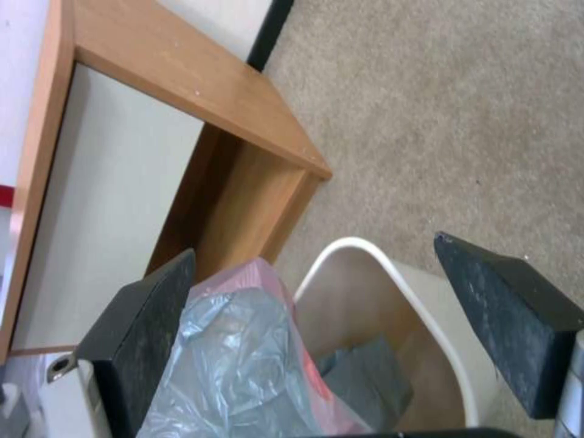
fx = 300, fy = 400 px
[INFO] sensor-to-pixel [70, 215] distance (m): 0.38
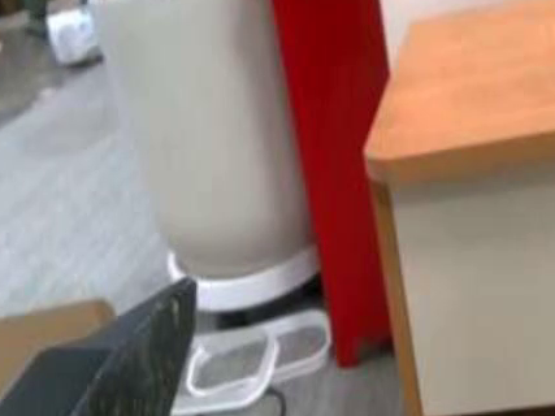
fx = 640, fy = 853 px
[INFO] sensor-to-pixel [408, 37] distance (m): 0.63
